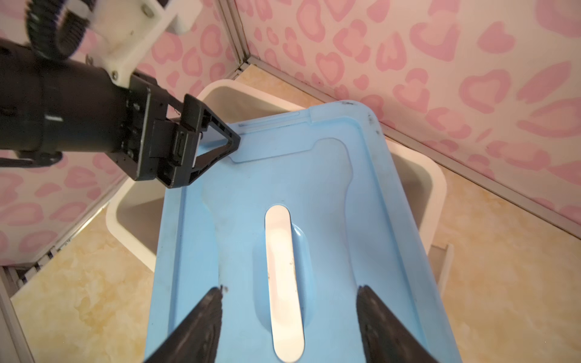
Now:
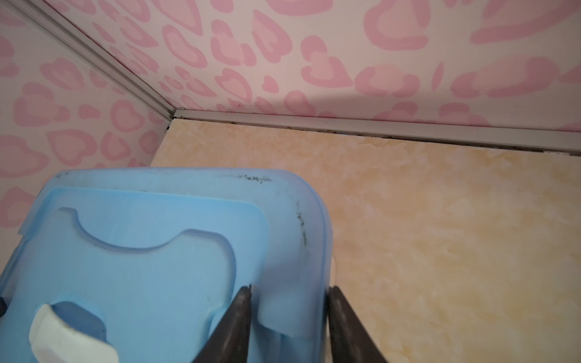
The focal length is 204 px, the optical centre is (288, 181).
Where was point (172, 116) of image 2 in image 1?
[246, 60]
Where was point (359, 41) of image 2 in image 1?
[451, 89]
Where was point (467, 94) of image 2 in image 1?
[494, 154]
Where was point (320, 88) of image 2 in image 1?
[399, 104]
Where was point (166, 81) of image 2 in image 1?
[265, 31]
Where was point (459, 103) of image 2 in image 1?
[485, 157]
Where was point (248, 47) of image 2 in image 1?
[368, 50]
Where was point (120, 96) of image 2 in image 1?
[215, 21]
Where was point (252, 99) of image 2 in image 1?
[336, 84]
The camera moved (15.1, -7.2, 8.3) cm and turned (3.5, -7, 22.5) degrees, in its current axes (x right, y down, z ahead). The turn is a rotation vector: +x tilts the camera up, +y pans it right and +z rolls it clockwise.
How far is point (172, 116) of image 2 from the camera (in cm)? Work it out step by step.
Same point in image 1: (246, 60)
Lens distortion: small, but non-square pixels can throw off triangulation
Depth by eye ≈ 55.9 cm
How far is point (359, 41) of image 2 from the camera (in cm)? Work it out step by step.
Same point in image 1: (451, 89)
Lens distortion: small, but non-square pixels can throw off triangulation
Depth by eye ≈ 22.1 cm
